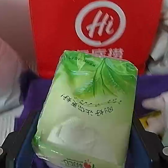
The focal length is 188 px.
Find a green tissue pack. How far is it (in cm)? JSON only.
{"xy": [87, 118], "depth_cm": 10.1}
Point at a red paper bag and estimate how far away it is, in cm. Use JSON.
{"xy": [97, 8], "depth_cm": 28.3}
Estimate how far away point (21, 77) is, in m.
0.350
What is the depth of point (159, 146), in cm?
8.0
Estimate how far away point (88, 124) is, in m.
0.099
